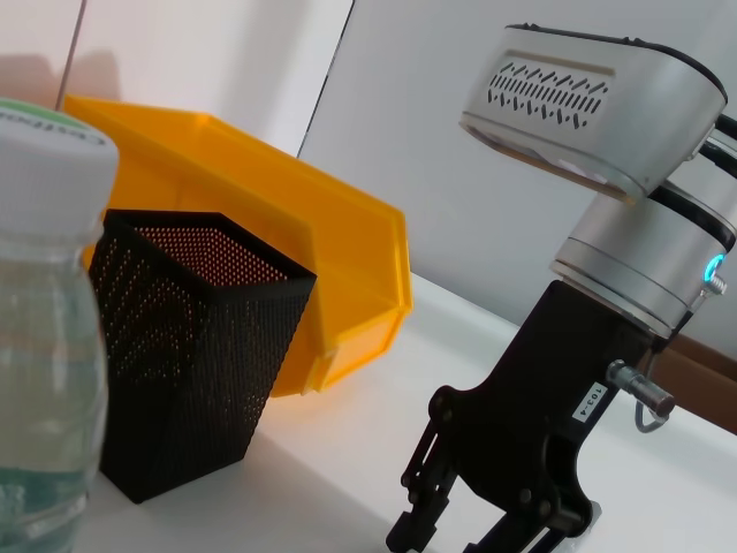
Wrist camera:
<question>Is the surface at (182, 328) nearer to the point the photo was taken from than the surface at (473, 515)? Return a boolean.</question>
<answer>True</answer>
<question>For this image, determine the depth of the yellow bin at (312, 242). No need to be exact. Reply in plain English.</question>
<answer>I'd say 366 mm.</answer>
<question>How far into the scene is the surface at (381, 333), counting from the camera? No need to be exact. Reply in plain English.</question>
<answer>474 mm.</answer>
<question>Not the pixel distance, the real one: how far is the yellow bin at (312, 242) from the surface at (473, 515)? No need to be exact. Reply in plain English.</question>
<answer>That's roughly 183 mm.</answer>
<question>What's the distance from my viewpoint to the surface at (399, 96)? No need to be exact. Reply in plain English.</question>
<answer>About 832 mm.</answer>
